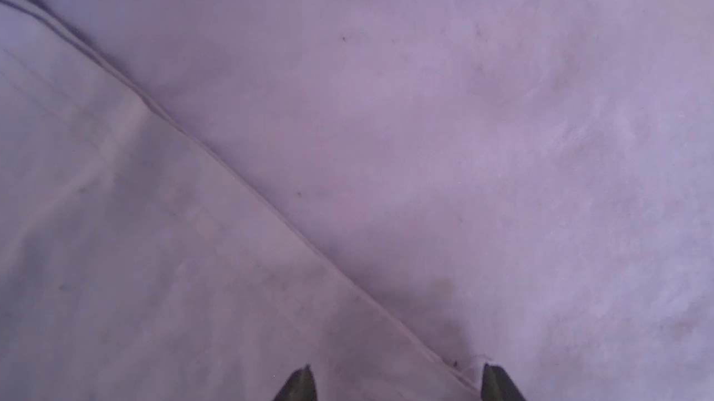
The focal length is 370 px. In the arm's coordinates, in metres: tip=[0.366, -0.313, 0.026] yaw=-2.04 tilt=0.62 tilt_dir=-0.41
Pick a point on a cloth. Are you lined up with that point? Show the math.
Cloth: pixel (576, 90)
Going straight down, the gripper lands at: (401, 379)
Offset right in the picture: about 0.052 m
Offset up in the picture: about 0.078 m
Picture right, in the arm's axes = (cos(yaw), sin(yaw)) = (cos(-2.04), sin(-2.04)) = (-0.452, -0.892)
Picture up, in the arm's axes = (-sin(yaw), cos(yaw)) = (0.892, -0.452)
Move = offset right * picture right + offset up * picture up = 0.052 * (-0.452, -0.892) + 0.078 * (0.892, -0.452) = (0.046, -0.082) m
Target = tip + move = (0.366, -0.313) + (0.046, -0.082) = (0.412, -0.395) m
Distance to move = sqrt(0.046^2 + (-0.082)^2) = 0.094 m
Lined up (within 0.02 m)? 0.094 >= 0.02, so no
